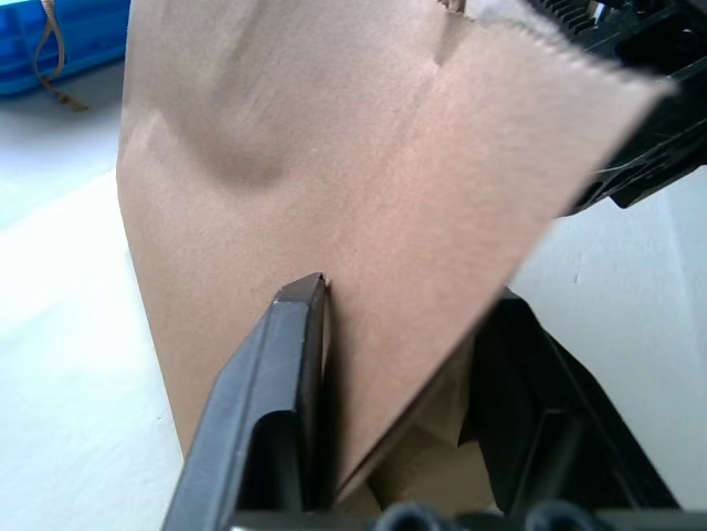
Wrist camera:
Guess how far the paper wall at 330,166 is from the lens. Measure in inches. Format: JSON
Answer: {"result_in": 4.0}
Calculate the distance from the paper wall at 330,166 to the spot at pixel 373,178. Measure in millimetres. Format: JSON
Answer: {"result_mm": 16}
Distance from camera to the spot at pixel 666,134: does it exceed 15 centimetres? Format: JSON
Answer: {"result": false}
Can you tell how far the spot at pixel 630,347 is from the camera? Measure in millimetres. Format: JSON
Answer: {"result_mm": 208}
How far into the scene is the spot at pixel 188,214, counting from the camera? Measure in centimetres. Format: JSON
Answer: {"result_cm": 15.7}
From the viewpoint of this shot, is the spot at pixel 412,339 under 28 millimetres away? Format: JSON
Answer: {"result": false}
